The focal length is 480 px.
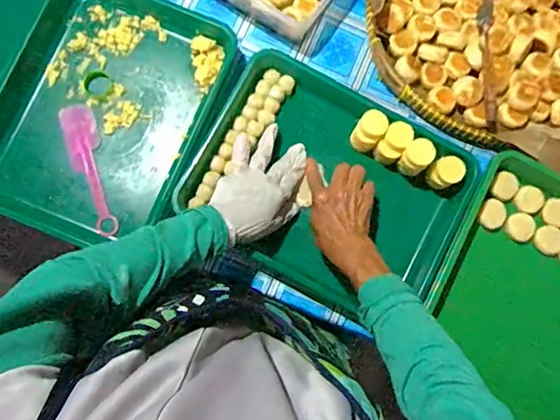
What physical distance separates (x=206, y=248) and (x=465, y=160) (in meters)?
0.377

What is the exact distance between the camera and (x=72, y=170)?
66.9cm

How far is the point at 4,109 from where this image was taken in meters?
0.654

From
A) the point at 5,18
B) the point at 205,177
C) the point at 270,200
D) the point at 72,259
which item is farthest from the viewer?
the point at 5,18

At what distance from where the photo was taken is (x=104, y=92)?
2.252ft

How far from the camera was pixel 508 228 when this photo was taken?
67.0cm

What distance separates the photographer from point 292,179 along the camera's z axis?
66.1 cm

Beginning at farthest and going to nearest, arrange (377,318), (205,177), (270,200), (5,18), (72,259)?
1. (5,18)
2. (205,177)
3. (270,200)
4. (377,318)
5. (72,259)

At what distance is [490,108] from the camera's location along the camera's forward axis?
684 mm

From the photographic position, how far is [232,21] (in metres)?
0.716

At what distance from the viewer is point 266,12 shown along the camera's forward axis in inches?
26.66

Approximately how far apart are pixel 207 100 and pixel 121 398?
1.616 ft

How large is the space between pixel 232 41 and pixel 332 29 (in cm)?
15.7

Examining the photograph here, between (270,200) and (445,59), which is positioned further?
(445,59)

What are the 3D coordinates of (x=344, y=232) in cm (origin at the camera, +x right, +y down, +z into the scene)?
(7.9, 2.7, 58.7)

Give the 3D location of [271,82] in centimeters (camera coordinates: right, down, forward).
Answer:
(-1.2, -18.3, 69.1)

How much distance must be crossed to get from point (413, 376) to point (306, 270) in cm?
23.8

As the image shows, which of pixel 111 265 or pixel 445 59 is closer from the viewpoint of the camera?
pixel 111 265

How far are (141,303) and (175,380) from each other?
222mm

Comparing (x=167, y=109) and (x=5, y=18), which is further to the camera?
(x=5, y=18)

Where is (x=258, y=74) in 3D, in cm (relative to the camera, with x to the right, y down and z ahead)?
(-3.1, -19.3, 68.7)

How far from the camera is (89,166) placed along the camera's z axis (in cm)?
66.7

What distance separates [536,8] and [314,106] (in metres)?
0.370
